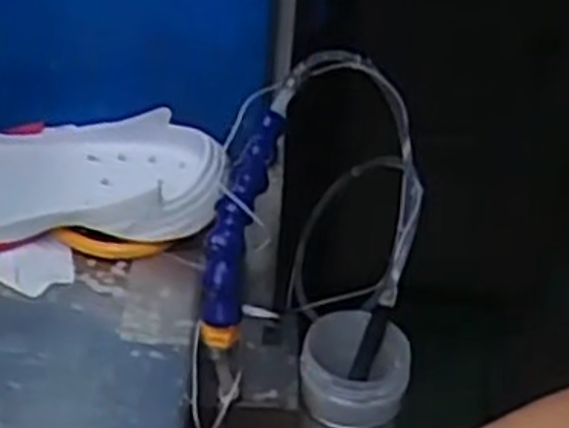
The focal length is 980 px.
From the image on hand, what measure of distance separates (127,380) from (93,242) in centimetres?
11.9

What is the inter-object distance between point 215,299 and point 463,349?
1.05m

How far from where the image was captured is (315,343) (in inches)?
27.68

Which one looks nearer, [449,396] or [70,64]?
[70,64]

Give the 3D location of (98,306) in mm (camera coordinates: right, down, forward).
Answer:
(-119, 59, 620)

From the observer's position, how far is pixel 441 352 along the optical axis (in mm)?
1567

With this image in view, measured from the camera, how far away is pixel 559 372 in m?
1.66

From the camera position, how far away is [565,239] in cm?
148.6

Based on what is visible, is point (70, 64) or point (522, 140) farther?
point (522, 140)

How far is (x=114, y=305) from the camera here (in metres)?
0.62

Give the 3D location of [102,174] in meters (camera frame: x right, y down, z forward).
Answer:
(-0.125, -0.027, 0.671)

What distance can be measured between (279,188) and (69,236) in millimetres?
181

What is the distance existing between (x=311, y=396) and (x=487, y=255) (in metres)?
0.86

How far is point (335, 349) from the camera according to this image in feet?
2.34

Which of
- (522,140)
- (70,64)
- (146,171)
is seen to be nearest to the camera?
(146,171)

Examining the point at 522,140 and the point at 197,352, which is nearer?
the point at 197,352

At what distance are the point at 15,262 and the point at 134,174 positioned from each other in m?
0.10

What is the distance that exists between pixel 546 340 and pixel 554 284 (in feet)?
0.39

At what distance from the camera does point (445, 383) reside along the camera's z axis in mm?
1595

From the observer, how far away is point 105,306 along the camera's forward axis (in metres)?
0.62

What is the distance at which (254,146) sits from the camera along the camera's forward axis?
0.60 m

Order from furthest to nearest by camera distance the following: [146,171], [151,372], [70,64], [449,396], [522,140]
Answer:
[449,396]
[522,140]
[70,64]
[146,171]
[151,372]

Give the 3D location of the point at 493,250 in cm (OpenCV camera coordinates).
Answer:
(30.9, 5.5, 147.3)
